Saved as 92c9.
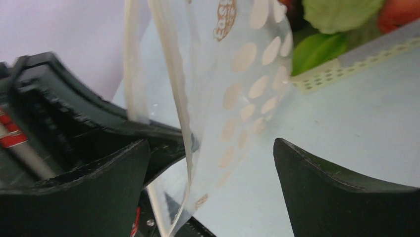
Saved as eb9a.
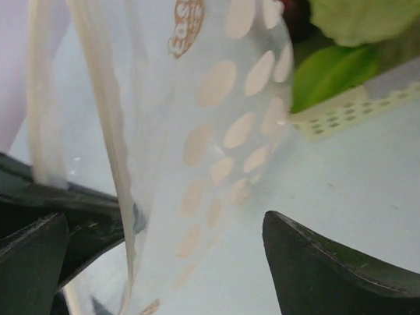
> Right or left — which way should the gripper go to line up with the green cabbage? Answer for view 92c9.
Right
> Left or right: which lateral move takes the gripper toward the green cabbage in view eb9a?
Right
